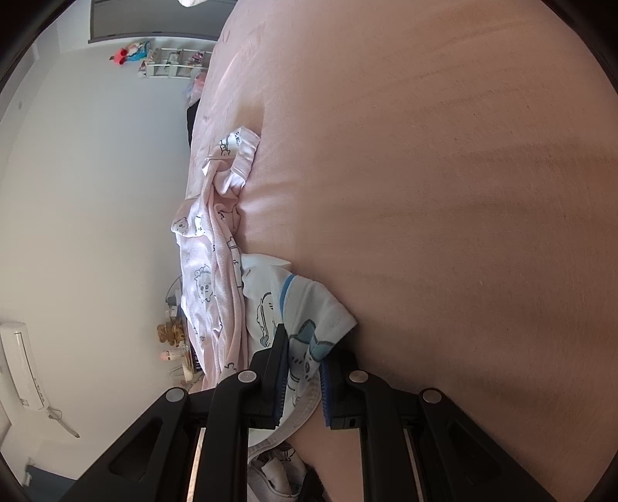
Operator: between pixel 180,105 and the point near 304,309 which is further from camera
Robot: Pixel 180,105
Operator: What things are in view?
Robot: Bed, pink and white clothes, gripper, wall air conditioner, shelf
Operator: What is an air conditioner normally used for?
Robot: It is used to cool the air in a room.
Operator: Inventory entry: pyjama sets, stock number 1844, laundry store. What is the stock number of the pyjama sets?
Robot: 1844
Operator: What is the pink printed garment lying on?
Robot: The bed
